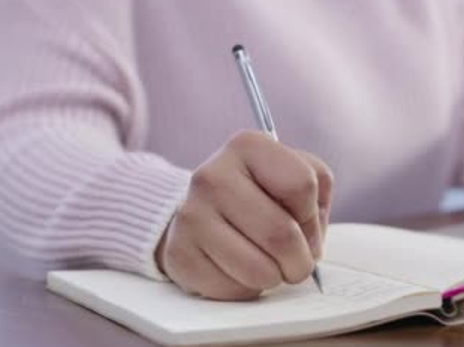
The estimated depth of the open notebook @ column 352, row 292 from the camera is 74cm.
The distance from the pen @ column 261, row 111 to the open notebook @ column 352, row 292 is 11cm.
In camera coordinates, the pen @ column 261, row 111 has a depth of 80cm.
